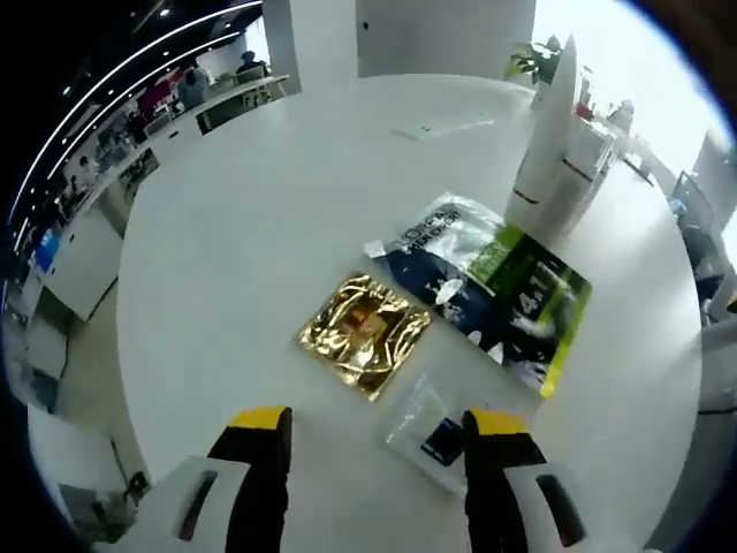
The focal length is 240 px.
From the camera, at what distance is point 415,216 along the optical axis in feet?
0.639

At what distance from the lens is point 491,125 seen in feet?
1.094

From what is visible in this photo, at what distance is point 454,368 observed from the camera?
0.438ft

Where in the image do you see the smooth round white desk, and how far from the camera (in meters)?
(253,230), 0.197 meters

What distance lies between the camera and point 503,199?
0.209m

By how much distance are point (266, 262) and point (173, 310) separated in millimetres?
104

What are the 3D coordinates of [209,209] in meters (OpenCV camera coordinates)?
(-0.205, -0.111, 0.226)

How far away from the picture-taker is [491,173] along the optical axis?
234 mm

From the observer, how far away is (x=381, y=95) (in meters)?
0.430

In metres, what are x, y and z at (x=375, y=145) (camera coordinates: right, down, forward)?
(-0.005, -0.199, 0.267)

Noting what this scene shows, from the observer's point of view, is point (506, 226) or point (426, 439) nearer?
point (426, 439)

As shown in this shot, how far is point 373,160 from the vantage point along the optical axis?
246mm

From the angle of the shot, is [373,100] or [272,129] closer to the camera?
[272,129]

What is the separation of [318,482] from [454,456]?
2.99 inches

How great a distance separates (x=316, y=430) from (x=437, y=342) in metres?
0.087

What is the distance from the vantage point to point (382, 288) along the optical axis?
160 mm

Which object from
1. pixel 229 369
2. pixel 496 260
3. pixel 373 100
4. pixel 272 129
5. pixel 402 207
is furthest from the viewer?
pixel 373 100

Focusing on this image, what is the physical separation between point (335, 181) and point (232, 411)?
0.736ft
